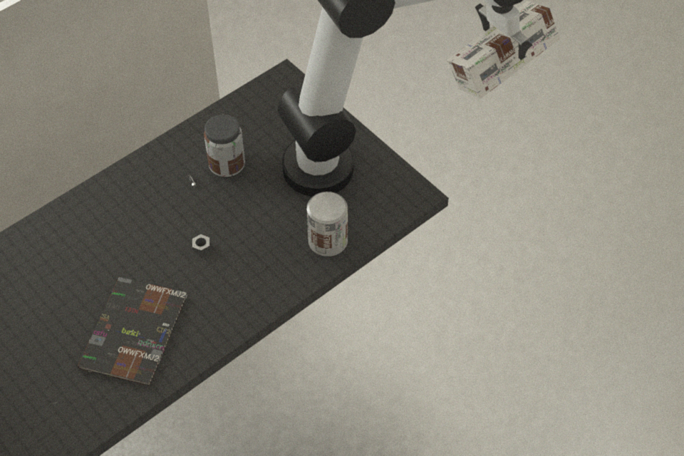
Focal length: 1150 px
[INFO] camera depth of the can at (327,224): 2.07 metres
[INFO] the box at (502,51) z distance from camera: 2.24 metres
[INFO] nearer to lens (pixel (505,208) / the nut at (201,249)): The nut at (201,249)
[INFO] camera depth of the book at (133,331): 2.06 metres
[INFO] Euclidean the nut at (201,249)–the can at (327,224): 0.25 metres
